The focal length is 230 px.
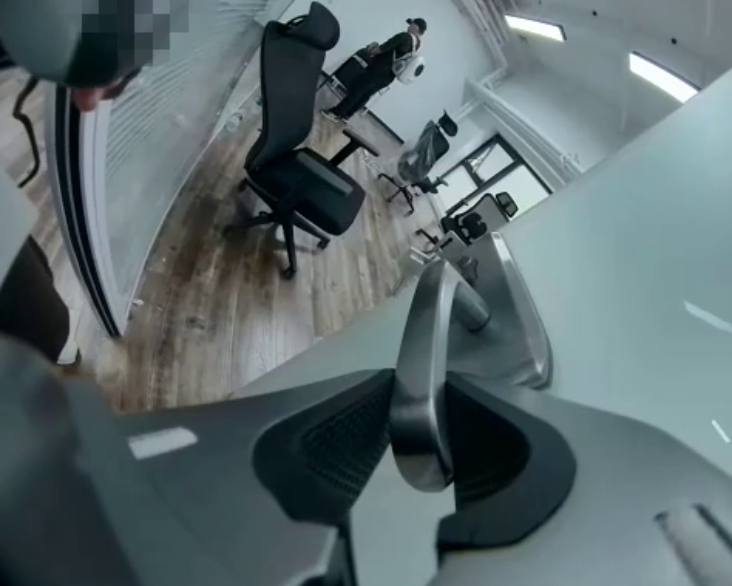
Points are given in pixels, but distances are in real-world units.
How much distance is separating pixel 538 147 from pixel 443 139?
1.59m

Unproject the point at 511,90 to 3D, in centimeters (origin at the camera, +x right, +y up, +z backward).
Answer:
(230.5, 336.8, -247.6)

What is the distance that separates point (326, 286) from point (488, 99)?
12.785ft

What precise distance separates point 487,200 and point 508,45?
124.85 inches

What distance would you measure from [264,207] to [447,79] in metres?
3.75

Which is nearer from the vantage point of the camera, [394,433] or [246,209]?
[394,433]

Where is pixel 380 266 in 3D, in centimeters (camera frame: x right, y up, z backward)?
(12.0, 22.1, -196.4)

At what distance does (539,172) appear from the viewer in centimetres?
239.1

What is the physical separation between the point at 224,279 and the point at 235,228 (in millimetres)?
307

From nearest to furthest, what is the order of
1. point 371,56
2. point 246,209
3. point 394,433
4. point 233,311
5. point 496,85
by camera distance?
point 394,433 → point 233,311 → point 246,209 → point 371,56 → point 496,85

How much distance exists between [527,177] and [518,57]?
7.691 ft

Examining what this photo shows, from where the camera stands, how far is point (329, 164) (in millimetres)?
1295

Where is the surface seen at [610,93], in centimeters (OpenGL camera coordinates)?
(297.5, 245.5, -121.6)

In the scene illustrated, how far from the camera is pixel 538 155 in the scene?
2235 millimetres

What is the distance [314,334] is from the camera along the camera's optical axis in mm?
1347

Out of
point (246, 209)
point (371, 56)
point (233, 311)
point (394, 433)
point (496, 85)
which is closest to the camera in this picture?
point (394, 433)

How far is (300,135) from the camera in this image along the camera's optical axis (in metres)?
1.14

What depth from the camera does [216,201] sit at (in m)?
1.23

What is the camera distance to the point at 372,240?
204.2cm

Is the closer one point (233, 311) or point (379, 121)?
point (233, 311)

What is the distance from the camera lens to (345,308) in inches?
61.47

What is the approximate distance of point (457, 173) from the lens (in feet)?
11.39

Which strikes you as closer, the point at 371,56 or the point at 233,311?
the point at 233,311
